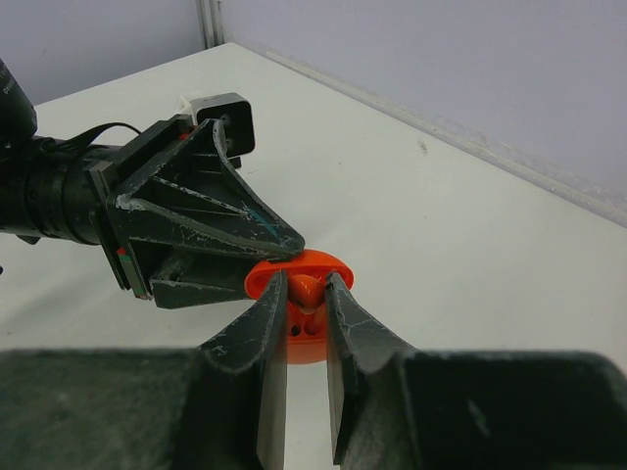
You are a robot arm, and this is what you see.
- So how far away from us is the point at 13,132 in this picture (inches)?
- About 7.5 in
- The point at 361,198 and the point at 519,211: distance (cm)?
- About 18.7 cm
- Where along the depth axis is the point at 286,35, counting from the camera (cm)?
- About 62.7 cm
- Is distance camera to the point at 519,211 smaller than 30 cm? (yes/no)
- No
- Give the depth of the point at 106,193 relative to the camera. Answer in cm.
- About 16.8 cm
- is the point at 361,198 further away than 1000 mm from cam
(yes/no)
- No
